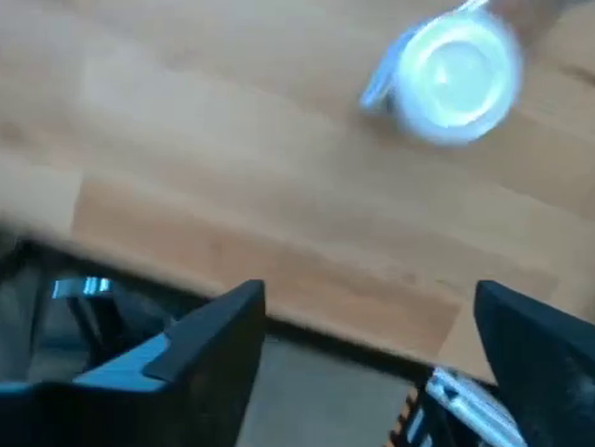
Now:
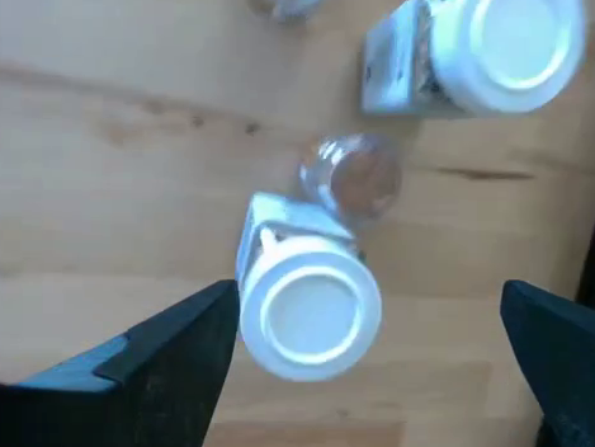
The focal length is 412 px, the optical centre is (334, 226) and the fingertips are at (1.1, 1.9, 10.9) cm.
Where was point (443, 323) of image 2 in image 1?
[524, 224]
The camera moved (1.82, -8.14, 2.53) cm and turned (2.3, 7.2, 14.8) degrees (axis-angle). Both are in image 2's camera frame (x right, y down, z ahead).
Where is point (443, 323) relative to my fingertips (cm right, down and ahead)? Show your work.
Same point in image 1: (524, 224)
Lens distortion: small
With the camera's turn undone = (524, 224) rotated by (-2.3, -7.2, -14.8) degrees = (460, 200)
Disparity in y = 200 - 323 = -123 px
Pixels from centre = 200 - 226 = -26 px
Depth = (focal length * move down - pixels from centre * move ahead) / disparity = (412 * (-8.14) - (-26) * 2.53) / (-123) = (-3353.68 - (-65.78)) / (-123) = -3287.9 / (-123) = 26.7 cm
Right of the camera = (x - centre x) * depth / focal length = (443 - 334) * 26.7 / 412 = 7.1 cm
Down from the camera = (y - centre y) * depth / focal length = (323 - 226) * 26.7 / 412 = 6.3 cm
From the fingertips = (right, down, depth) - fingertips = (7.1, 6.3, 26.7) - (1.1, 1.9, 10.9) = (6.0, 4.4, 15.8) cm
Between the fingers? no
